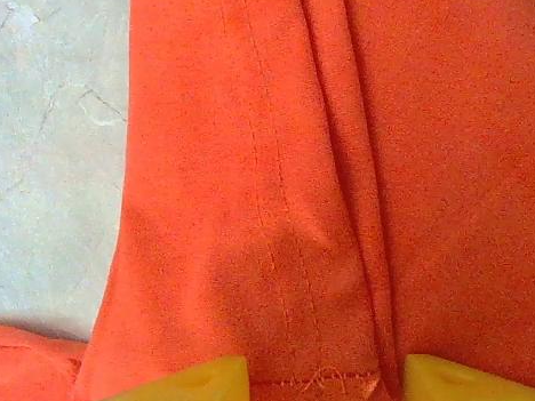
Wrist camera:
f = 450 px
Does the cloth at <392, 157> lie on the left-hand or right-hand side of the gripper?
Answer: Right.
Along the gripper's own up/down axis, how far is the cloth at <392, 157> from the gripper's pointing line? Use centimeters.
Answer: Up: 4.4 cm.
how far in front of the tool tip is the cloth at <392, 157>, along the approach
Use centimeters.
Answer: 1.2 cm.
